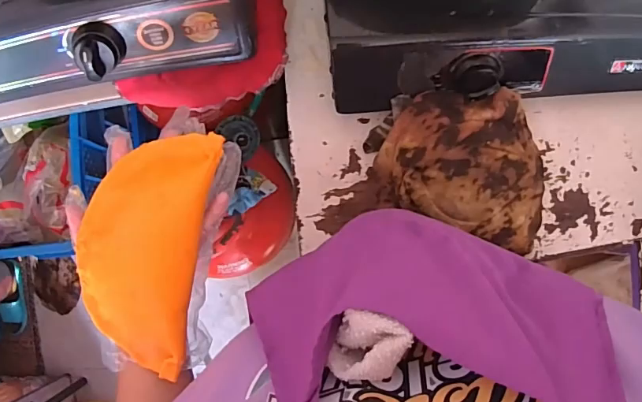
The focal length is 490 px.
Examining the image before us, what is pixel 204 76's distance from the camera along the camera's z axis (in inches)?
17.89

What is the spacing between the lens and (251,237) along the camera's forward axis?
3.000 ft

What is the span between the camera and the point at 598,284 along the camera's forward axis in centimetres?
73.6

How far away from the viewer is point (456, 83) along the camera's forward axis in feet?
1.510

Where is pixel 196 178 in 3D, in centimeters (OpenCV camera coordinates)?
(-9.6, -1.6, 36.2)

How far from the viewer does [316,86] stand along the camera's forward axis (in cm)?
53.2

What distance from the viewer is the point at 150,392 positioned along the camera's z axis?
1.162ft

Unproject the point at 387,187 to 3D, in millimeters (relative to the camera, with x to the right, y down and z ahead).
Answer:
(71, -14, 518)

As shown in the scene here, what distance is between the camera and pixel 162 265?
1.127 ft

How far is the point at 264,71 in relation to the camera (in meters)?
0.454

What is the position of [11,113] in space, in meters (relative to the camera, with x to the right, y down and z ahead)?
(-0.356, -0.092, 0.464)

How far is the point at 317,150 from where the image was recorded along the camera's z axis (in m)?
0.528
